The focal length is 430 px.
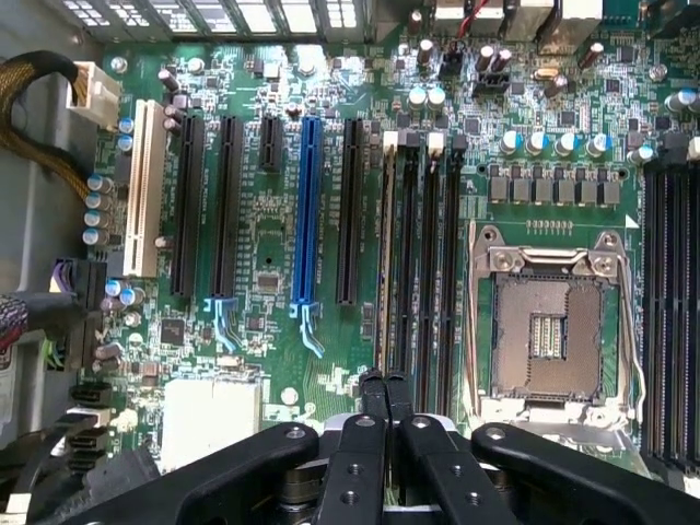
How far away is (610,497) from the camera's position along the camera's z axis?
0.078 metres

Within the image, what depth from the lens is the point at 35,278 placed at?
7.75 inches

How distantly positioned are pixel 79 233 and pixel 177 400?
0.099m

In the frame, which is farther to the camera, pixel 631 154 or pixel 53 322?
pixel 631 154

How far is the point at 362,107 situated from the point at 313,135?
30 millimetres

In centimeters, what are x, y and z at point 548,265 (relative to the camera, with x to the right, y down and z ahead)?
(9.4, -0.1, 20.2)

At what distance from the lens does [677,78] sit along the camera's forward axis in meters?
0.205

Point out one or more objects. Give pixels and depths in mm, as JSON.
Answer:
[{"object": "ram", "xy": [385, 257], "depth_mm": 207}]

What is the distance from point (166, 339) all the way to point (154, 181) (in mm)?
79

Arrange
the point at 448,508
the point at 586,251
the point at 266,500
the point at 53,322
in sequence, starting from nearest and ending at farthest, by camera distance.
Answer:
1. the point at 448,508
2. the point at 266,500
3. the point at 53,322
4. the point at 586,251

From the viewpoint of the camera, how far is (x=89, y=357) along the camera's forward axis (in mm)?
208

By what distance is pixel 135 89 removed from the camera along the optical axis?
0.223 metres

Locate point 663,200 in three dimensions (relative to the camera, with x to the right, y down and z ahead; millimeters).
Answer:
(146, -31, 198)

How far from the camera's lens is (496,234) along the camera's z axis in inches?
8.10

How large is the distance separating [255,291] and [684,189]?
208 mm

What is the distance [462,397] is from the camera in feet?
0.660

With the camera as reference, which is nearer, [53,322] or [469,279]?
[53,322]

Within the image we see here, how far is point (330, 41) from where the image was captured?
21.8 cm
